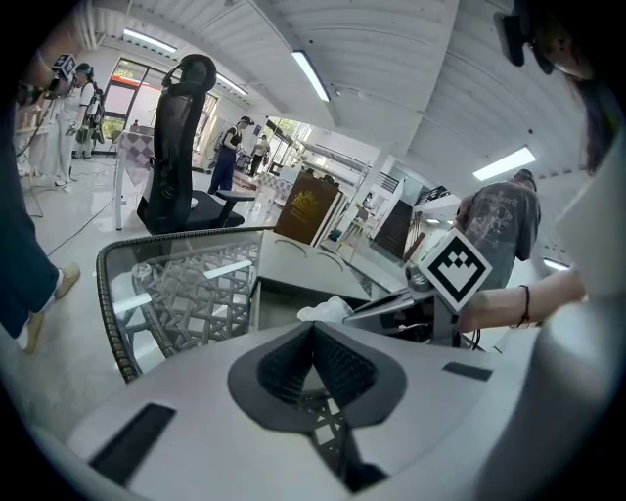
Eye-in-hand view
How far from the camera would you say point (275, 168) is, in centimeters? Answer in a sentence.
Judging by eye, point (275, 168) is 277.0 cm from the camera.
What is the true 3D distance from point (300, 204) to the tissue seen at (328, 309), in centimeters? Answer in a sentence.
The Euclidean distance from point (300, 204) to the tissue seen at (328, 309) measures 35.0 cm.
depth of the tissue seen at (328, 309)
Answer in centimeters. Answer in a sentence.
The distance between the lens and the tissue seen at (328, 309) is 19.7 cm.
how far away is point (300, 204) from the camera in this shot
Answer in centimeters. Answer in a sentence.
The estimated depth of point (300, 204) from the camera is 45.5 cm.
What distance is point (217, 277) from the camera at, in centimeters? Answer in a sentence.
Relative to the camera, point (217, 277) sits at a depth of 22.8 cm.
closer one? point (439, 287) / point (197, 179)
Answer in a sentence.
Depth-wise, of point (439, 287) and point (197, 179), the nearer is point (439, 287).
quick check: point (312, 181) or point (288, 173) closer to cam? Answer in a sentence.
Checking point (312, 181) against point (288, 173), the one with less depth is point (312, 181).
